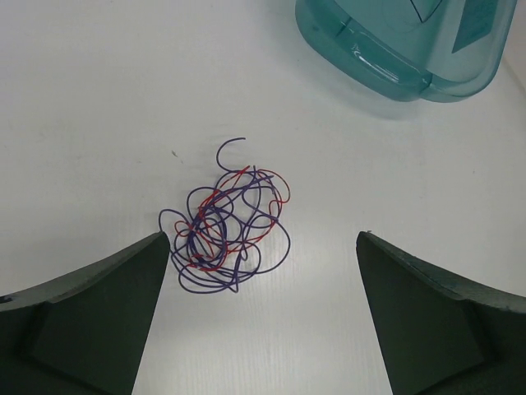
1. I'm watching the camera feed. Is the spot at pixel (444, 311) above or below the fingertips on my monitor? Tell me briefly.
The spot at pixel (444, 311) appears below the fingertips in the image.
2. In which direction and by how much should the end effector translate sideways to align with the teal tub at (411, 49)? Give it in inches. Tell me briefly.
It comes to 7.7 inches to the right.
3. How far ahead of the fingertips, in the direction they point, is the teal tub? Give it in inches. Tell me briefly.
About 13.6 inches along the axis.
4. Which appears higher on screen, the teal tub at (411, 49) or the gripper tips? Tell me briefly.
In the photo, the teal tub at (411, 49) appears higher than the gripper tips.
